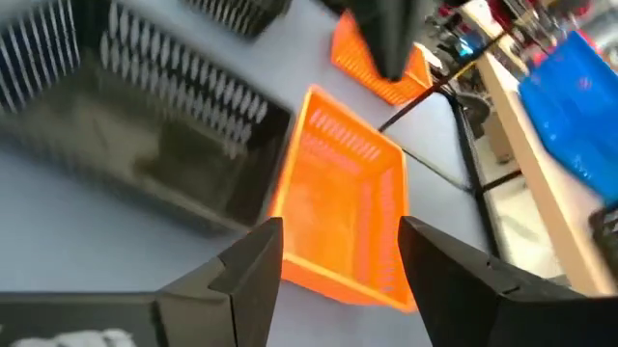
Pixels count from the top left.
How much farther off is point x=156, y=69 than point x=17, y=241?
7.1 centimetres
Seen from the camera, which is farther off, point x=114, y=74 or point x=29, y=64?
point x=114, y=74
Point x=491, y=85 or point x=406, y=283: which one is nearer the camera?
point x=406, y=283
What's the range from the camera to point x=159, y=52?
21.2 centimetres
